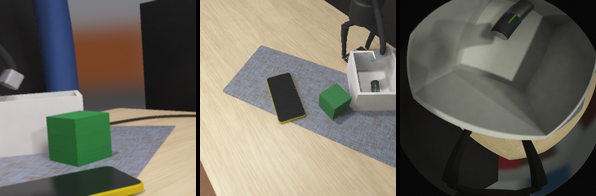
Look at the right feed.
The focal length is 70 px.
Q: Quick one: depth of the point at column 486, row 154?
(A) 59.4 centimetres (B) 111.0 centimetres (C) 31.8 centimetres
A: A
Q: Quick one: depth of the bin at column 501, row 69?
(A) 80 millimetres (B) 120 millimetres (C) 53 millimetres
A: A
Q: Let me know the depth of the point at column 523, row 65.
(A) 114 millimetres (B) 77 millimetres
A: B
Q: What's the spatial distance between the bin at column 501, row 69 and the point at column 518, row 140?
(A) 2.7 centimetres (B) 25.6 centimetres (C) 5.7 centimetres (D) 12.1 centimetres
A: B
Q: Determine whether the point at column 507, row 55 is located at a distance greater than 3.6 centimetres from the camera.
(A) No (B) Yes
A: B
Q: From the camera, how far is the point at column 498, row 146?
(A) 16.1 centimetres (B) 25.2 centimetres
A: B
